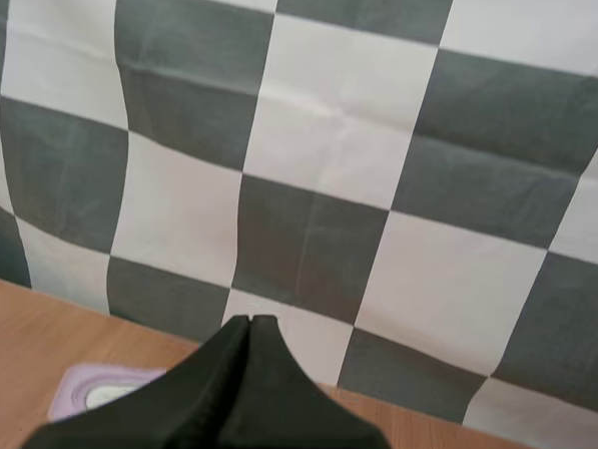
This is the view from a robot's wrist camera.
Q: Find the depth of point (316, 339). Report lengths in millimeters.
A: 450
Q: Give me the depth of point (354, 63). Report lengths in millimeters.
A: 372
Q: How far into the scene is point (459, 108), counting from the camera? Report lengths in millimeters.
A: 363
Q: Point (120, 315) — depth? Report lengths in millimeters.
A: 506
